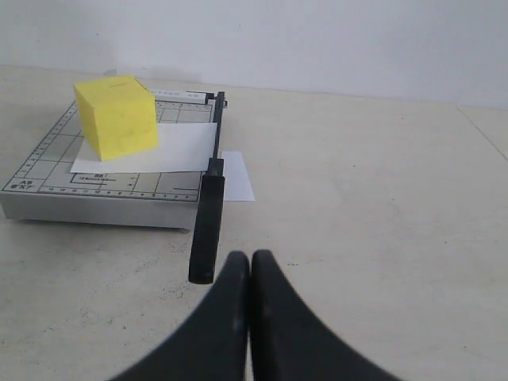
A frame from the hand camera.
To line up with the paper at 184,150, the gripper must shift left.
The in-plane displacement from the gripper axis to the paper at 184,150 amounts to 7.0cm to the left and 5.4cm down.
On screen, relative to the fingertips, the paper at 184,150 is higher.
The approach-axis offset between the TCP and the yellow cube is 27.3cm.
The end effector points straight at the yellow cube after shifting 12.7cm to the left and 0.3cm up.
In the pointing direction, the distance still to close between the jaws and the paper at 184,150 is 31.0cm.
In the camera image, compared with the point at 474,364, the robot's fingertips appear higher.
